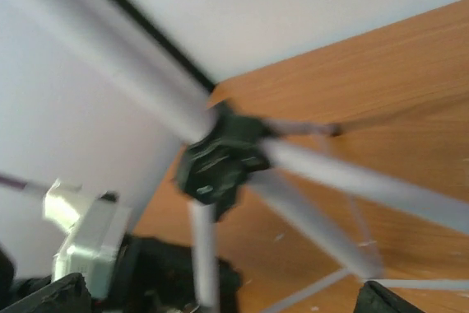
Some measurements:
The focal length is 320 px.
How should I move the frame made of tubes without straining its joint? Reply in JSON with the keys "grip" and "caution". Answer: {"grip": "hold it by the sturdy tubes", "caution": "move it slowly and avoid twisting the joint"}
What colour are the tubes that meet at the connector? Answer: The tubes are white or pale grey.
Give me the depth of the black tripod hub at <220, 161>. Report lengths in inches. Answer: 6.4
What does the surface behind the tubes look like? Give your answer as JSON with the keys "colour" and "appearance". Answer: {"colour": "orange-brown", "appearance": "wood-like"}
Shift needed to aim at the black tripod hub at <220, 161>, excluding any forward motion, in inches? Positive means right and up. Answer: [-0.1, 0.2]
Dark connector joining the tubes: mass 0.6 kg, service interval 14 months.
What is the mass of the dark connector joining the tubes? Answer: 0.6 kg
